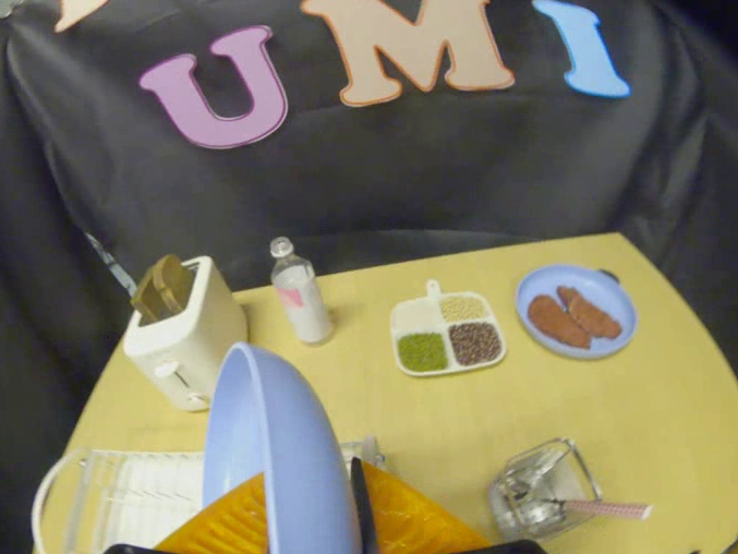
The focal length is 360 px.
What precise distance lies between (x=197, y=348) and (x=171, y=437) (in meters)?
0.188

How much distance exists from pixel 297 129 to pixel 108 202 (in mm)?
496

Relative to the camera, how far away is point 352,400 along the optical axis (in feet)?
1.491

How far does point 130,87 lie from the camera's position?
532 millimetres

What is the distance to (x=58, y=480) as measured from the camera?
1.089 ft

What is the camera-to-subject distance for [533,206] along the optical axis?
2.407 ft

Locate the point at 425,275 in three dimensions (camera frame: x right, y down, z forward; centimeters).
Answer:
(10.5, -0.5, 65.5)

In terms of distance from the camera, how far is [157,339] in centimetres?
39.4

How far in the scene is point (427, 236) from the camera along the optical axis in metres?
0.830

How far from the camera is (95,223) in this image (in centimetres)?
70.8

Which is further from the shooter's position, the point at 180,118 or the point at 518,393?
the point at 180,118

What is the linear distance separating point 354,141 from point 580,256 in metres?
0.520

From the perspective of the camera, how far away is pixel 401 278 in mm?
659

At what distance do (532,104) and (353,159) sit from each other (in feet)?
1.329

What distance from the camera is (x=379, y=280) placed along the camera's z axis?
0.665 m

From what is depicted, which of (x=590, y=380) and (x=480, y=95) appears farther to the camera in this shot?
(x=480, y=95)

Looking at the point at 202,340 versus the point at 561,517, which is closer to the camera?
the point at 561,517

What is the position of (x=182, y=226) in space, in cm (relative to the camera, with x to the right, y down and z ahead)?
(-43.8, -15.4, 76.8)

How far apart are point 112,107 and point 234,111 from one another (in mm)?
294

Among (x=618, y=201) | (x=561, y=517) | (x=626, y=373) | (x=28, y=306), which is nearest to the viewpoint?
(x=561, y=517)

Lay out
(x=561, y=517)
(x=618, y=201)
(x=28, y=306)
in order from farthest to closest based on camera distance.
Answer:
1. (x=618, y=201)
2. (x=28, y=306)
3. (x=561, y=517)

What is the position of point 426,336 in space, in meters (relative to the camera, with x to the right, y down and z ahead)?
(0.086, 0.098, 0.514)

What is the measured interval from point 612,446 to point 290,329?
1.767 feet
